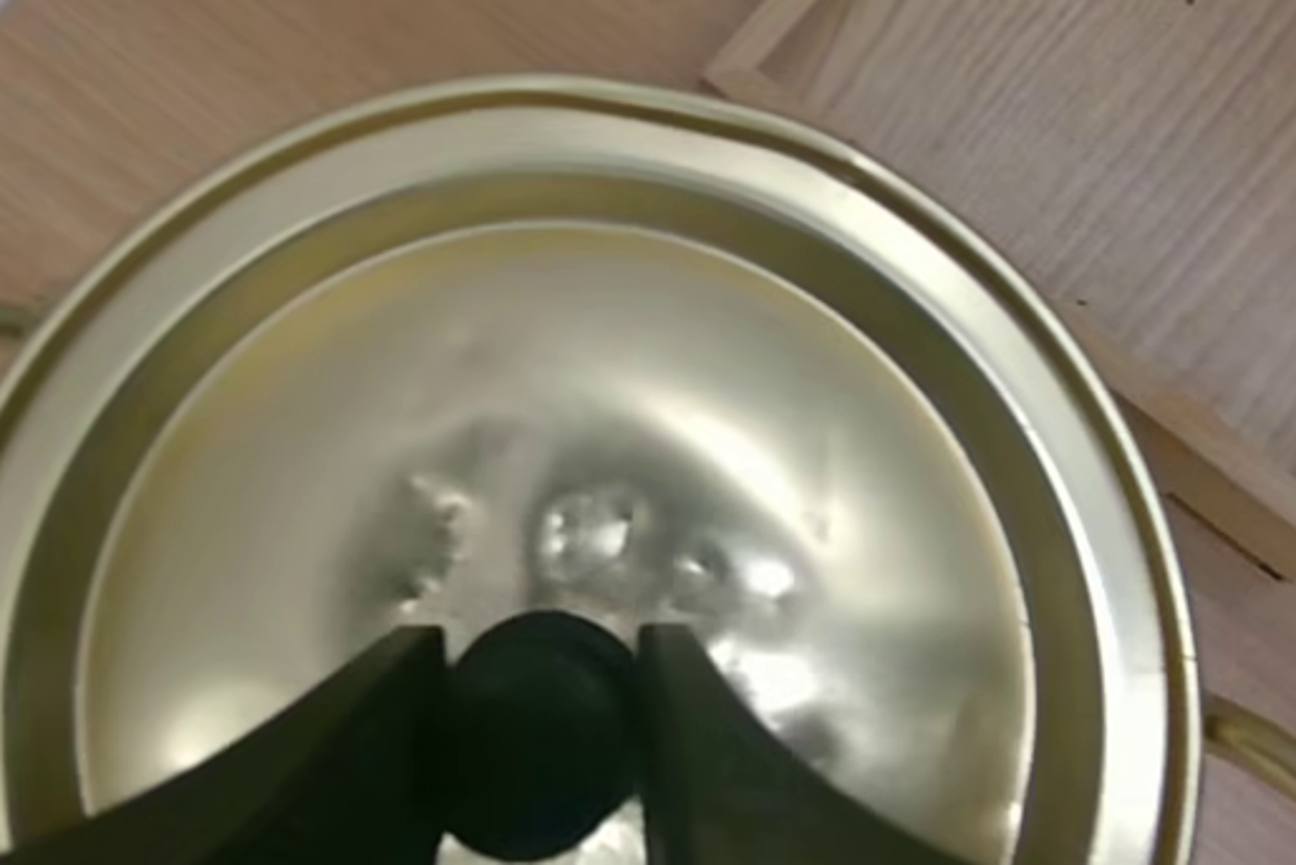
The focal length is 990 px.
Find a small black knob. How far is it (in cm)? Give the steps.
Pixel: (540, 755)
Edge pixels: (528, 864), (544, 612)
Apparent size = sqrt((544 - 528)**2 + (864 - 612)**2) = 253 px
Real size ~ 2.9 cm
Distance = focal length * real size / apparent size = 990 * 2.9 / 253 = 11.3 cm
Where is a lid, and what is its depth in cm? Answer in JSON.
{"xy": [687, 407], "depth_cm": 14.2}
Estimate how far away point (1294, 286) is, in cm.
20.6
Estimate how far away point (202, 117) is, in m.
0.224
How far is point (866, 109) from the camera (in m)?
0.212
